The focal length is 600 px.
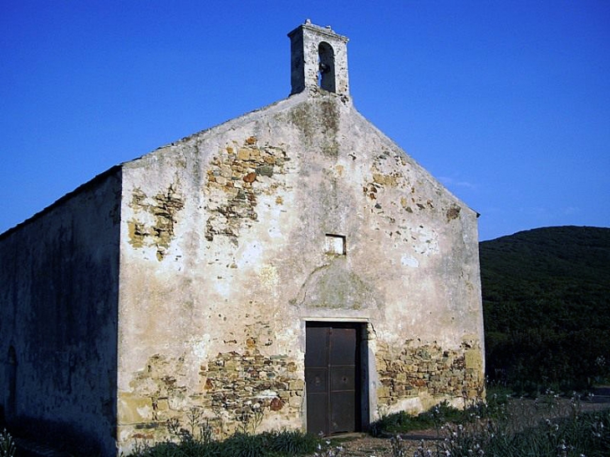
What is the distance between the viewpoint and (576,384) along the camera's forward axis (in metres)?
15.1

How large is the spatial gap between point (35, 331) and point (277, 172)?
5.41 meters

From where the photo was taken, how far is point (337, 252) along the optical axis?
10.5m

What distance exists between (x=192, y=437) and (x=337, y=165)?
5243mm

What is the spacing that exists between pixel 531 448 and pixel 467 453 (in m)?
0.65

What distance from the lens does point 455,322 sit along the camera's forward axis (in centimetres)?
1202

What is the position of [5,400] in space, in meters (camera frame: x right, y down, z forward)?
(-6.06, 3.48, 12.05)

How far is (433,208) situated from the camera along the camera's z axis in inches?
478

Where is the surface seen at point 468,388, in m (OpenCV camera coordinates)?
(3.30, 3.24, 12.01)

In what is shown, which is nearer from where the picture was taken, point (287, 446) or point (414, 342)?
point (287, 446)

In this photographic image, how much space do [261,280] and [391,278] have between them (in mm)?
2870

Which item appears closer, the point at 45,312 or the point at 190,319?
the point at 190,319

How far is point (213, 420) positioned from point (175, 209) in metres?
3.15

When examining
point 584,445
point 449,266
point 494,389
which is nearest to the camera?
point 584,445

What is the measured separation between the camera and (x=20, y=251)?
39.1 ft

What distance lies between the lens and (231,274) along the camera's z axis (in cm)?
921

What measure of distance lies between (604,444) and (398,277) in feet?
16.6

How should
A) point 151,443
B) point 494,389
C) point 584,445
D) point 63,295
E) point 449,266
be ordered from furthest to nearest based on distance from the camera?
1. point 494,389
2. point 449,266
3. point 63,295
4. point 151,443
5. point 584,445

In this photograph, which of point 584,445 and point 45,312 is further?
point 45,312

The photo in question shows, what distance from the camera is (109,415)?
8.05m

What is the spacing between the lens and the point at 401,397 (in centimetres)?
1097

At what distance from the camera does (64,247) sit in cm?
1002

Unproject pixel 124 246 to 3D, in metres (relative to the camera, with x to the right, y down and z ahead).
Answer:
(-2.51, 0.24, 8.27)
